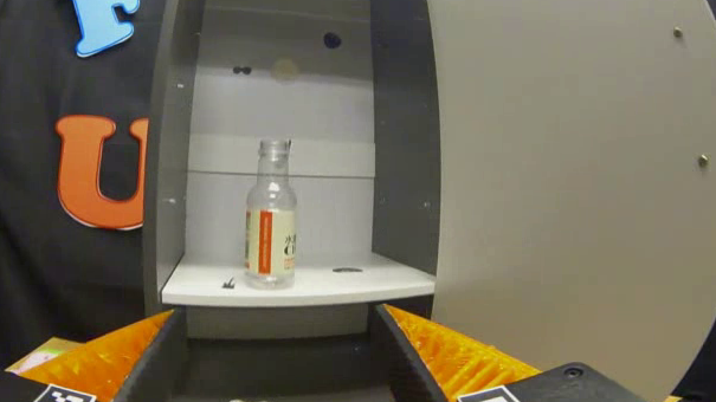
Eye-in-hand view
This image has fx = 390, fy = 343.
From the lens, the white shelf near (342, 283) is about 469 mm away.
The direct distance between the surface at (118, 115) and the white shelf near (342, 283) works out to 642 mm.
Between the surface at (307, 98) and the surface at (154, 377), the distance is 600 mm.
